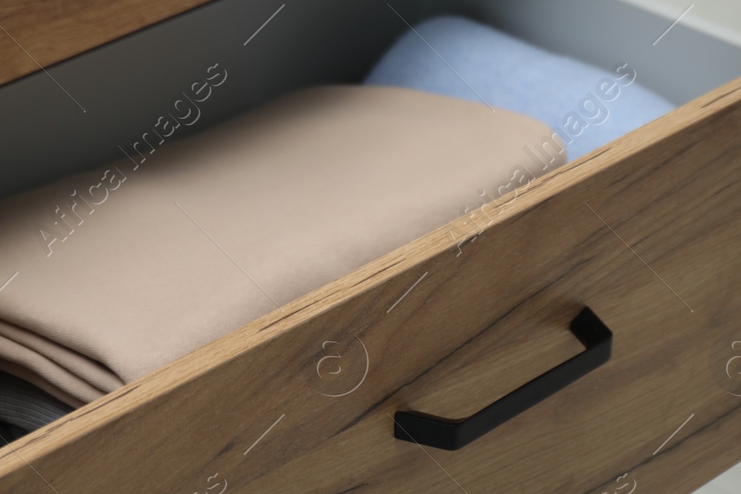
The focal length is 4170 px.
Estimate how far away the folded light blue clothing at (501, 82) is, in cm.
223.9
